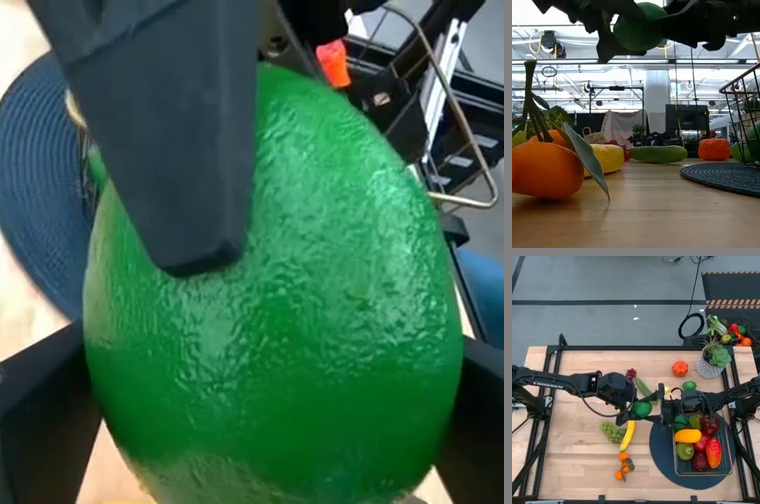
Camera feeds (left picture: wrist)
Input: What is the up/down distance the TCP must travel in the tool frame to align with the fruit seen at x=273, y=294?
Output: Estimate: 2.9 cm up.
